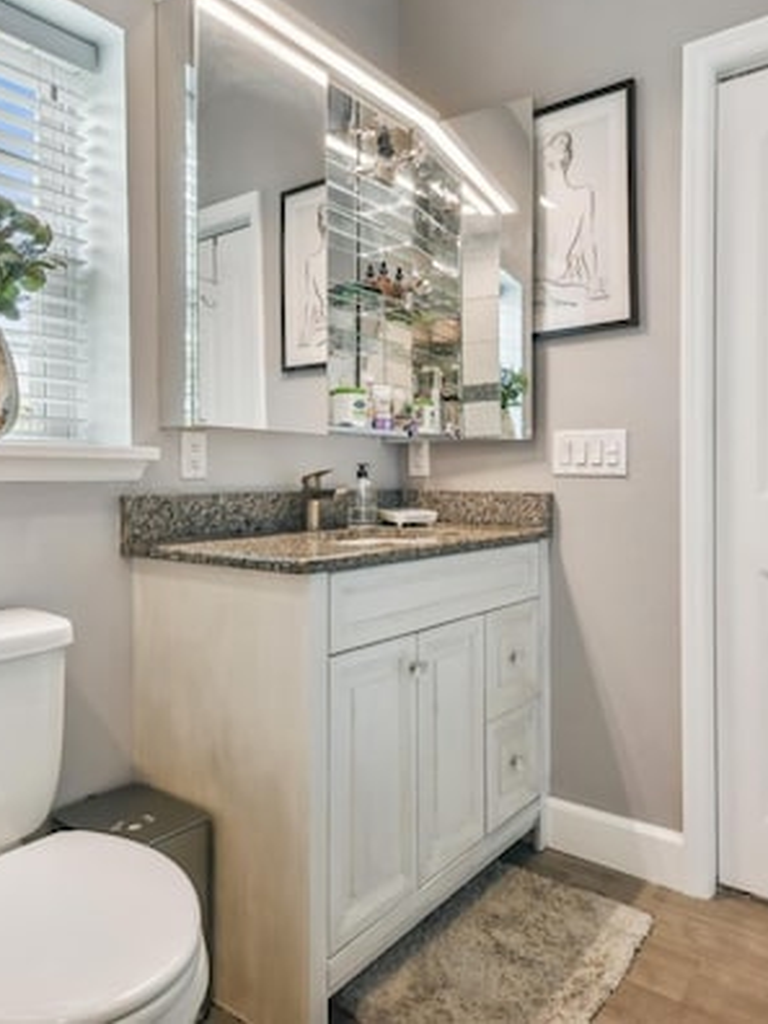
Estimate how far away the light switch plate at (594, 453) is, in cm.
204.9
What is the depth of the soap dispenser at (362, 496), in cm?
215.2
